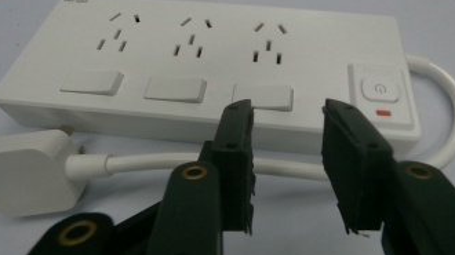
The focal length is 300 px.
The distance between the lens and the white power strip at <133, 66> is 0.160 metres.
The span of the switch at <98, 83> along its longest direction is 0.029 metres.
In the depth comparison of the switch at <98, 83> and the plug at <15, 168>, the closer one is the plug.
